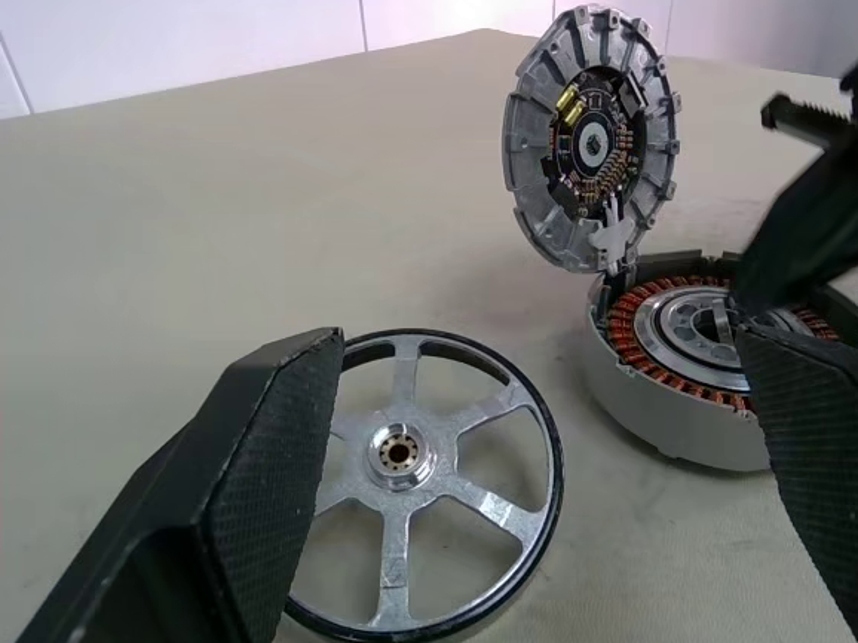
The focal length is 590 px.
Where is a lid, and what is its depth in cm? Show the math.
Pixel: (588, 138)
Edge pixels: (577, 271), (604, 8)
Apparent size = sqrt((604 - 577)^2 + (271 - 8)^2) = 264 px
True size ≈ 8.5 cm
Distance = focal length * true size / apparent size = 590 * 8.5 / 264 = 19.0 cm
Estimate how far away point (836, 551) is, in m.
0.075
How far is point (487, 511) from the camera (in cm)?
13.6
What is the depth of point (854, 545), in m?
0.072
